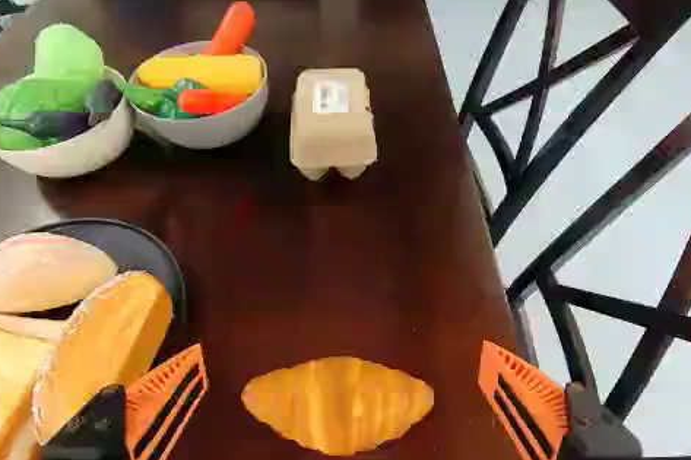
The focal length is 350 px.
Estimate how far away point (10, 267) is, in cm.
29.1
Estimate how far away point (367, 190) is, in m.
0.413
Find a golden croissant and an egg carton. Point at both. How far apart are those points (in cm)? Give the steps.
Golden croissant: at (338, 403), depth ≈ 24.5 cm
Egg carton: at (332, 123), depth ≈ 37.6 cm
Difference in the image plane ≈ 25.0 cm
Depth difference = 37.6 − 24.5 = 13.1 cm
Total distance = √(difference in the image plane² + depth difference²) = √(25.0² + 13.1²) = 28.2 cm
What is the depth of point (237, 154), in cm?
44.9
